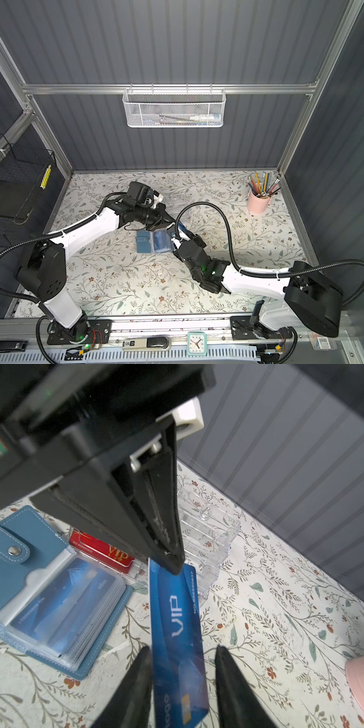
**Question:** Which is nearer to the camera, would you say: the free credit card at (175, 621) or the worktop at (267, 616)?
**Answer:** The free credit card.

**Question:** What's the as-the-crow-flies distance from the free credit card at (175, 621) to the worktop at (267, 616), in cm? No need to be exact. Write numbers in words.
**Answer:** Thirty centimetres.

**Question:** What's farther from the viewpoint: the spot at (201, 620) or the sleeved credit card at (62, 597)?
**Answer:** The spot at (201, 620).

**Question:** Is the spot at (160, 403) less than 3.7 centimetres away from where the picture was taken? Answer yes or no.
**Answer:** No.

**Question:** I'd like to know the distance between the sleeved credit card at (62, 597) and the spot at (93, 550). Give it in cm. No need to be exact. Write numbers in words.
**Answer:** Eight centimetres.

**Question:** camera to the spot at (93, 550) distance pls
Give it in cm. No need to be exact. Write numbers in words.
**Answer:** Twenty-seven centimetres.

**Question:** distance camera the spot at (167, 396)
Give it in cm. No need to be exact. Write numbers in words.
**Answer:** Eight centimetres.

